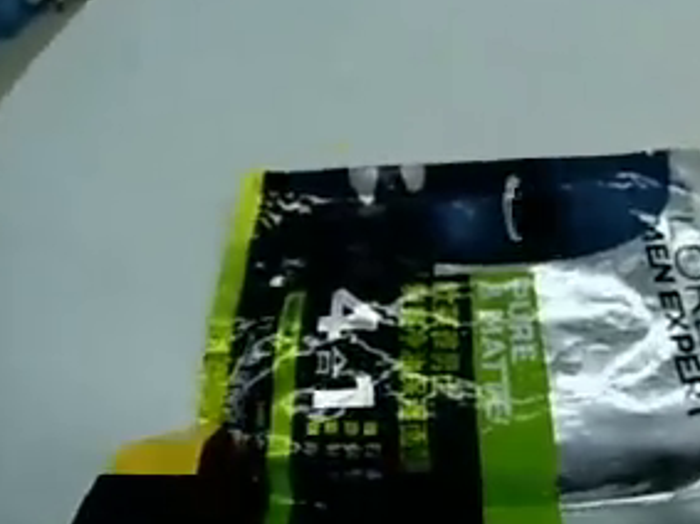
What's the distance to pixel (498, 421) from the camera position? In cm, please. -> 11.9 centimetres.
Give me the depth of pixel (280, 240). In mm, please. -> 165 millimetres.
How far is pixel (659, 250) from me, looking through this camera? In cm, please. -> 13.3 centimetres.
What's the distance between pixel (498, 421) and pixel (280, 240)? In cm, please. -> 8.6 centimetres.
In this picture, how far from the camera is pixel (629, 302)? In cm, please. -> 12.8 centimetres.
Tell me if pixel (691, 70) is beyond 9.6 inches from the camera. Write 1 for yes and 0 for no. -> 0
